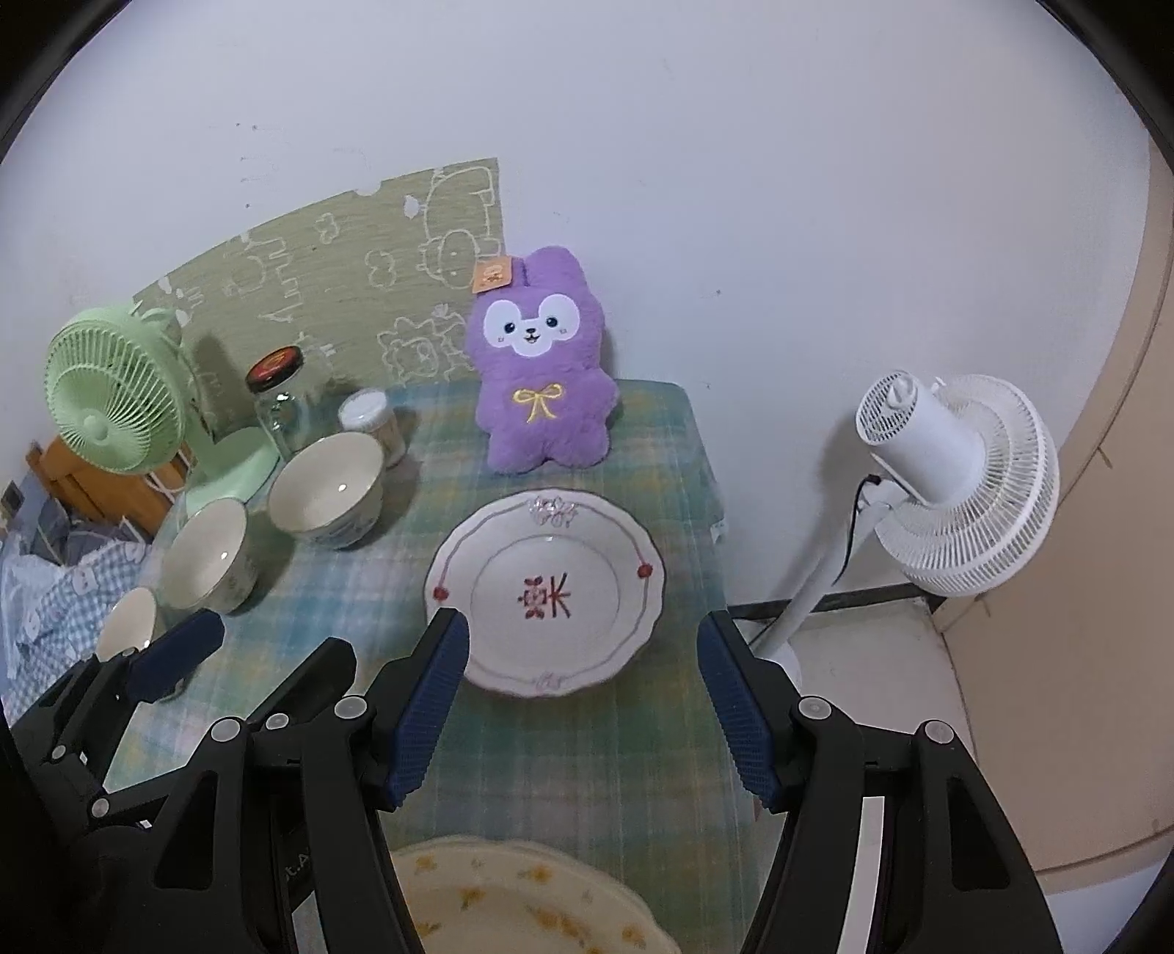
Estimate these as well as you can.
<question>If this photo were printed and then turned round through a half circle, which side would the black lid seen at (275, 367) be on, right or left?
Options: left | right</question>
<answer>right</answer>
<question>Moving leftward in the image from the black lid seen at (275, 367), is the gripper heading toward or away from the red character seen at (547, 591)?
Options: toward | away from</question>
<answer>away from</answer>
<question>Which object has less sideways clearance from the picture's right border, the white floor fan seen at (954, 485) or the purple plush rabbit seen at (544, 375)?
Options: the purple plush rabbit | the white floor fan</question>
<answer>the white floor fan</answer>
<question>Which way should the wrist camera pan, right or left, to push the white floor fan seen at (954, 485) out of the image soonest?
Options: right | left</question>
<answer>left</answer>
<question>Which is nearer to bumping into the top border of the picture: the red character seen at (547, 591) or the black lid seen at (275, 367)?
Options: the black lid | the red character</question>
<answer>the black lid</answer>
